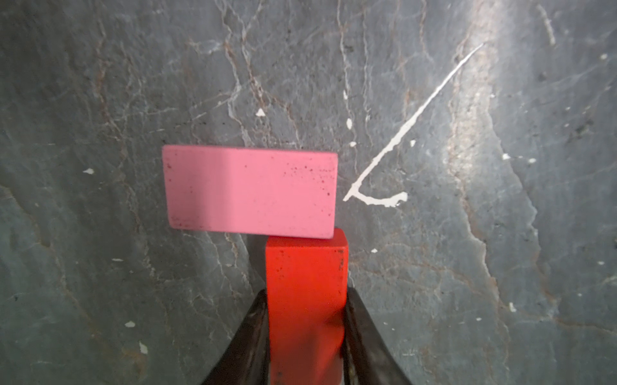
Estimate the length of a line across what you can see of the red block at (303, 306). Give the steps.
True size ≈ 2.8 cm
Edge pixels: (267, 306), (344, 306)
Size in the image = 344 − 267 = 77 px
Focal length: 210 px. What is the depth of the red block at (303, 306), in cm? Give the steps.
Distance = focal length × true size / size in the image = 210 × 2.8 / 77 = 7.6 cm
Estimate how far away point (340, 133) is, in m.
0.082
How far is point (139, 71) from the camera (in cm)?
8.2
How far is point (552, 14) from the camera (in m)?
0.071
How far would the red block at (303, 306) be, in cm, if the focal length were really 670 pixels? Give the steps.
Distance = focal length × true size / size in the image = 670 × 2.8 / 77 = 24.4 cm
